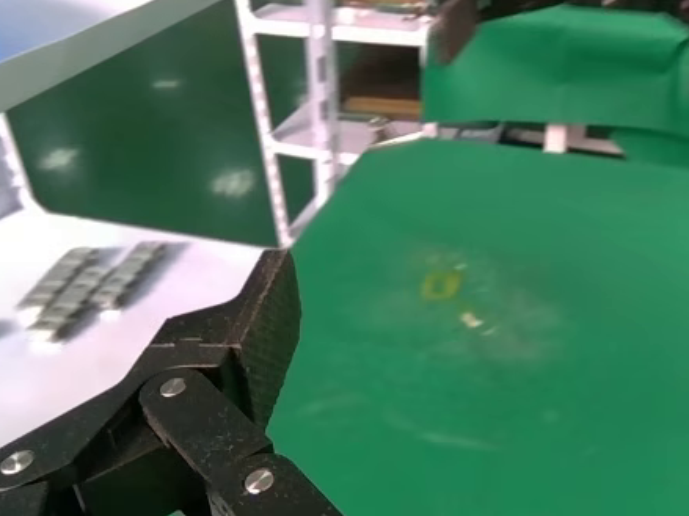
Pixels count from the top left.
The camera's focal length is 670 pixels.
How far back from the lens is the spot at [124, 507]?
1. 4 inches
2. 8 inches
1. 4 inches
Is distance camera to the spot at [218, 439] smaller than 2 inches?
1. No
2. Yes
1. No
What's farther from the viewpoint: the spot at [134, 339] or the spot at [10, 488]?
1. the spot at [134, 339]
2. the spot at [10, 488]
1. the spot at [134, 339]
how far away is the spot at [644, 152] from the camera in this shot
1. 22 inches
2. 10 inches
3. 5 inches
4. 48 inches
4. 48 inches
